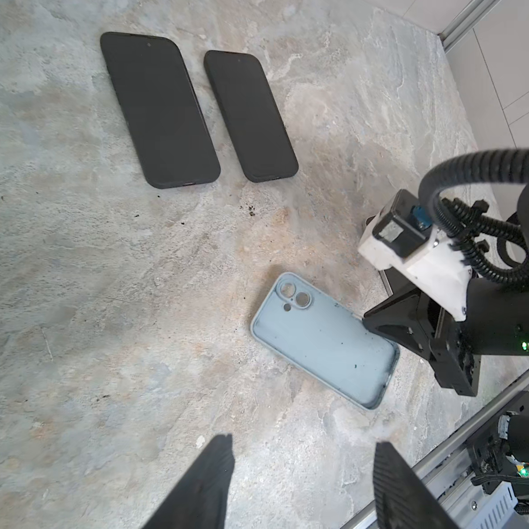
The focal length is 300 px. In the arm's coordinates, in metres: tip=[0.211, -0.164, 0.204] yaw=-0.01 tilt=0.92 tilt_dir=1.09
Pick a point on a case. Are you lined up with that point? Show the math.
Case: at (320, 340)
Spot straight below the gripper: (179, 413)
Offset right in the image ≈ 0.127 m
Offset up in the image ≈ 0.061 m
Image right, in the arm's axes = (cos(yaw), sin(yaw)) = (cos(-0.01), sin(-0.01)) = (1.000, -0.010)
Image up, in the arm's axes = (-sin(yaw), cos(yaw)) = (0.010, 1.000)
Move = offset right × image right + offset up × image up = 0.127 × (1.000, -0.010) + 0.061 × (0.010, 1.000) = (0.128, 0.060) m
Goal = tip + move = (0.211, -0.164) + (0.128, 0.060) = (0.339, -0.104) m
Length of the move = √(0.128² + 0.060²) = 0.141 m
Lined up (within 0.02 m)? 0.141 ≥ 0.02, so no
